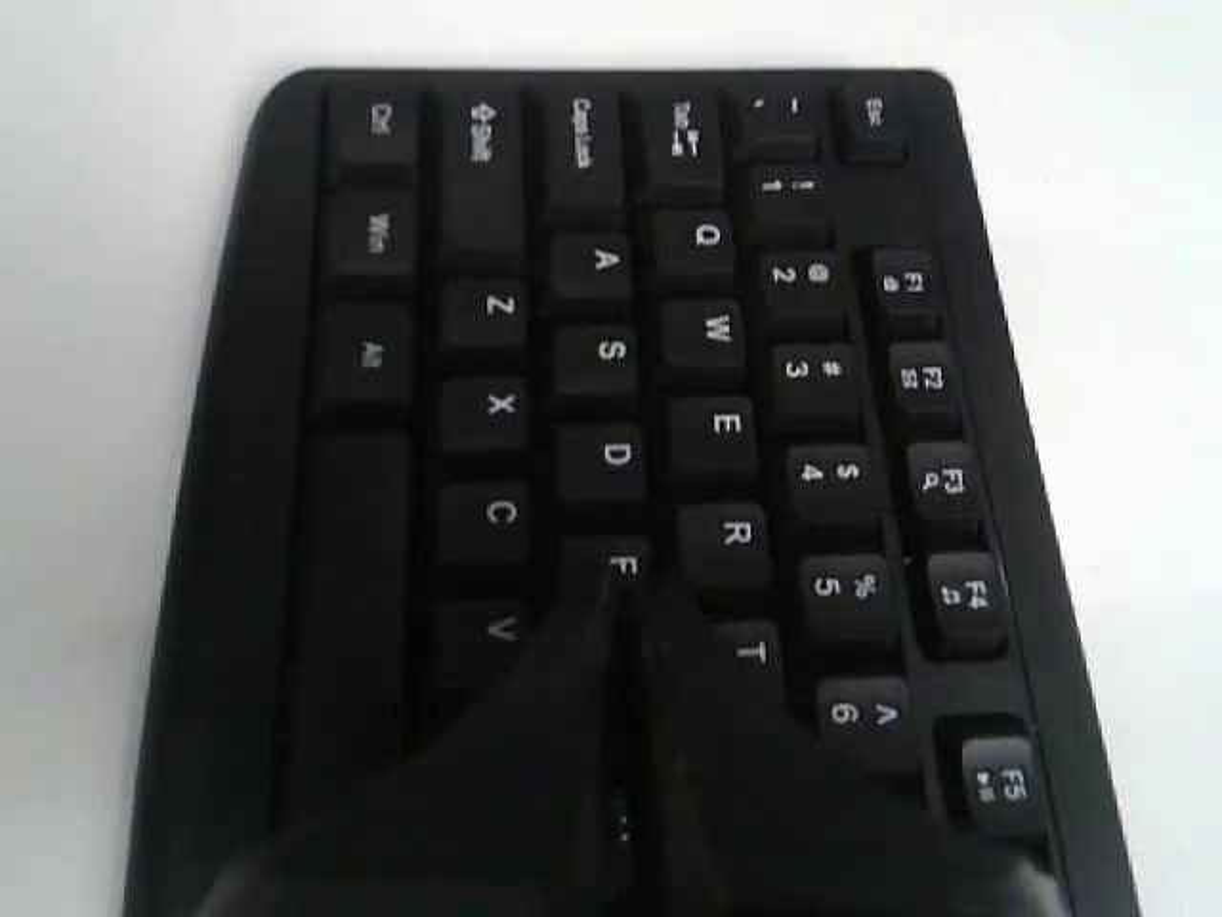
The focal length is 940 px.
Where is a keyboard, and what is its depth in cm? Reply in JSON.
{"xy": [382, 402], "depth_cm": 15.4}
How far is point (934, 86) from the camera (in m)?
0.191
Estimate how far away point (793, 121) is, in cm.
18.1
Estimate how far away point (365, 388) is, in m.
0.155
